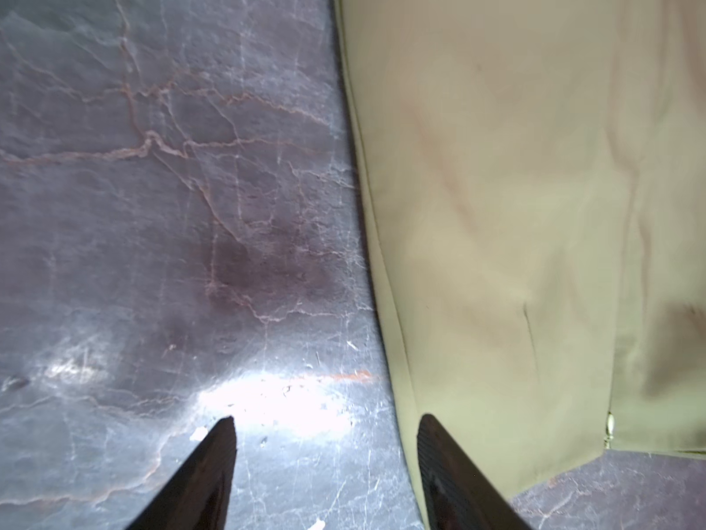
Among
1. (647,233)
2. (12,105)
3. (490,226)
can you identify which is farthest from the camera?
(647,233)

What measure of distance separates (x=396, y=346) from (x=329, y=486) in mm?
75

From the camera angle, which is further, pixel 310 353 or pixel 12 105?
pixel 310 353

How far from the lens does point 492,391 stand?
0.576 ft

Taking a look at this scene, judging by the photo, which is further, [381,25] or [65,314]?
[381,25]

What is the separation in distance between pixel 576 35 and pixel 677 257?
17.0cm

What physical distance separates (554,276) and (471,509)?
6.12 inches

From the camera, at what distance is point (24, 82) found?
8.3cm

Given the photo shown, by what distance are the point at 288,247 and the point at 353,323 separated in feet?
0.155

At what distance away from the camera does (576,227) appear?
187 millimetres

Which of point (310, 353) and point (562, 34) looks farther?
point (562, 34)

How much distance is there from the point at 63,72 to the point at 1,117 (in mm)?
22

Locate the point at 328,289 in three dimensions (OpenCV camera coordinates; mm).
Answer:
(-12, 11, 137)

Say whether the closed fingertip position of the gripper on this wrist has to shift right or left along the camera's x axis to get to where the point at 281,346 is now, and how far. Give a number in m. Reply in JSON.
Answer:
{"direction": "left", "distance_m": 0.023}

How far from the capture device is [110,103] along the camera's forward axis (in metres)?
0.094

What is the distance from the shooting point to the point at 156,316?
0.107m

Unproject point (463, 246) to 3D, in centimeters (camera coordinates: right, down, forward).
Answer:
(5.6, -0.9, 15.9)

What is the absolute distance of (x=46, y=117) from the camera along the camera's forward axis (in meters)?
0.087

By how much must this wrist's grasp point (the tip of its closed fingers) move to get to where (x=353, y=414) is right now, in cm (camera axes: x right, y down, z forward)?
(0.9, 2.0, 5.8)

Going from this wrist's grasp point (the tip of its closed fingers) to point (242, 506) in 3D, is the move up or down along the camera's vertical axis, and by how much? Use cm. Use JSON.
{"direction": "down", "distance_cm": 5.2}

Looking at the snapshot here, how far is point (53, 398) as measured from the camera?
0.096 m

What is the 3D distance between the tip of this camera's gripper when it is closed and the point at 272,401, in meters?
0.048

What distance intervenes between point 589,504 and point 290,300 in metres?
0.306

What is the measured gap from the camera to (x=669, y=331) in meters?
0.243

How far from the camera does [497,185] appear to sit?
16.2 centimetres

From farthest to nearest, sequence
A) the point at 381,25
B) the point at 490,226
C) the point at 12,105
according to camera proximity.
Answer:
1. the point at 490,226
2. the point at 381,25
3. the point at 12,105

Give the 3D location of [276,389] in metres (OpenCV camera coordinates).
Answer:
(-0.035, 0.052, 0.132)
